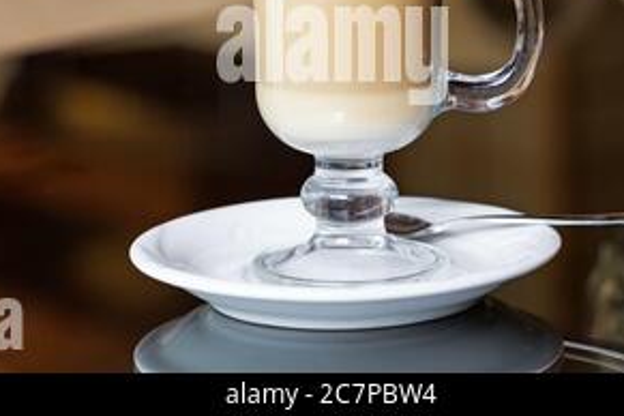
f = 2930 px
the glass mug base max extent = 65mm
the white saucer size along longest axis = 139mm
